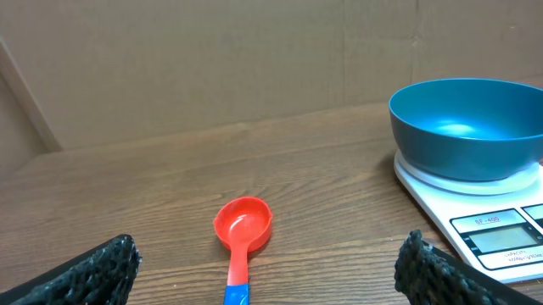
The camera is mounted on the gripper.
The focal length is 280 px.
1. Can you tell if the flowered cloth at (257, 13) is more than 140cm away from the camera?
no flowered cloth visible
